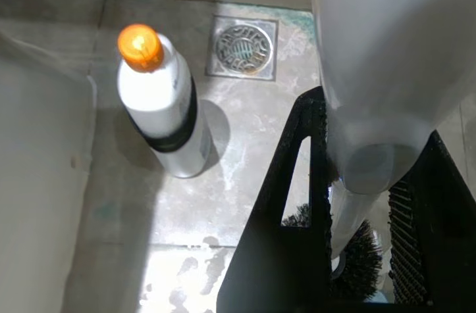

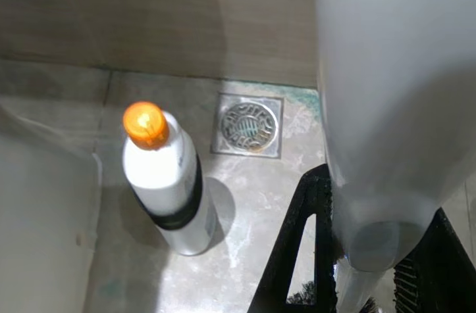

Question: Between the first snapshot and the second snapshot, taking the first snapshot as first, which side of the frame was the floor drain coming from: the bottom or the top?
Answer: the top

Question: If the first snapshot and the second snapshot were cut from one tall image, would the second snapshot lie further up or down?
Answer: up

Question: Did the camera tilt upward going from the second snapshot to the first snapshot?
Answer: no

